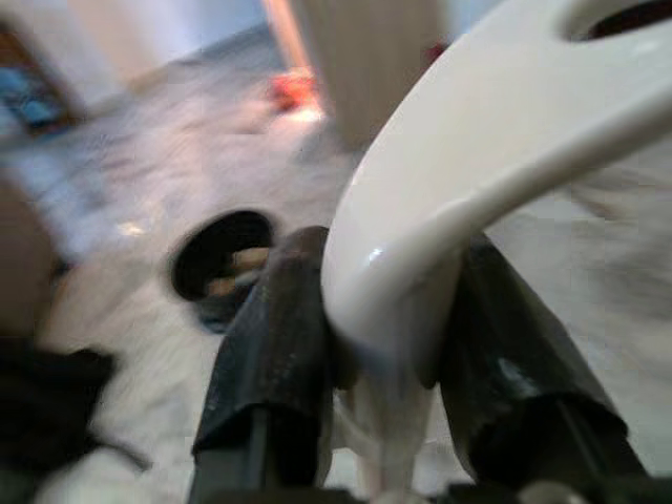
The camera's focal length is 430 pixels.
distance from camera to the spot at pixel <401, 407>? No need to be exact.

3 inches.

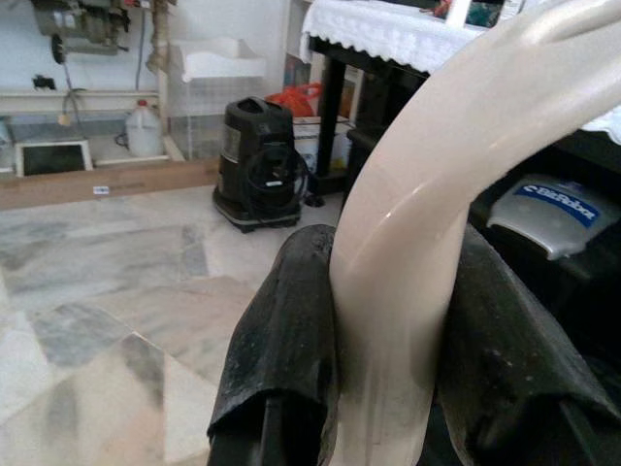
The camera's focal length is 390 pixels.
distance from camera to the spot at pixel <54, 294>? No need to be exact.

43 inches.

